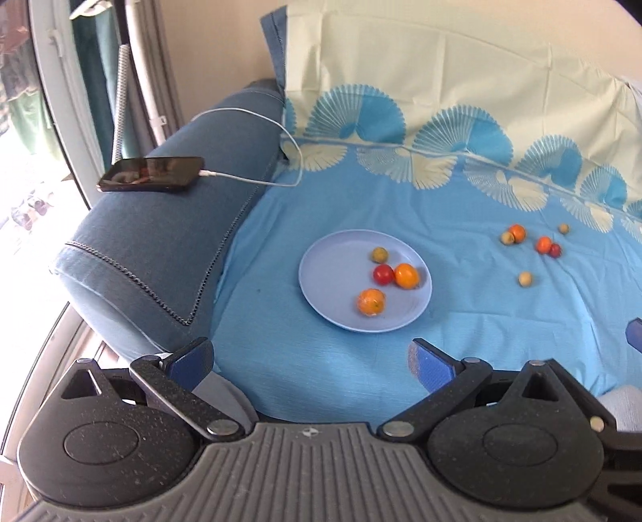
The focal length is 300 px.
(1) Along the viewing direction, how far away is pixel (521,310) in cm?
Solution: 40.1 centimetres
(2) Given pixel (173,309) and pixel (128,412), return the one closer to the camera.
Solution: pixel (128,412)
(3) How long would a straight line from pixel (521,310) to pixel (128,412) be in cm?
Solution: 51.9 centimetres
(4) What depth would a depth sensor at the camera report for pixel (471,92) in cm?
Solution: 58.5 centimetres
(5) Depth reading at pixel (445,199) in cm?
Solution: 60.3 centimetres
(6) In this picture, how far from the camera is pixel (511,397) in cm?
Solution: 6.4 centimetres
